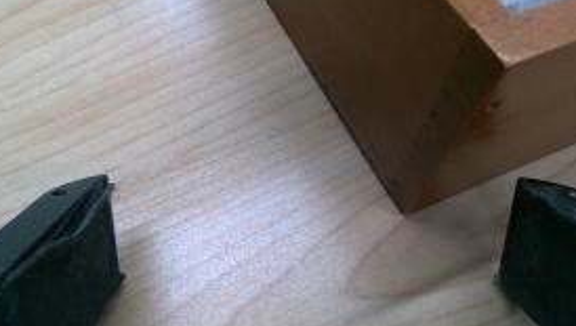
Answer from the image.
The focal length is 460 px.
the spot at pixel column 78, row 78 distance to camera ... 12 centimeters
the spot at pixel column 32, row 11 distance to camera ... 13 centimeters
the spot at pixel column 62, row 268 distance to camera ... 7 centimeters
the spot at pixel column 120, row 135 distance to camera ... 11 centimeters
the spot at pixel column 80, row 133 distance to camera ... 11 centimeters
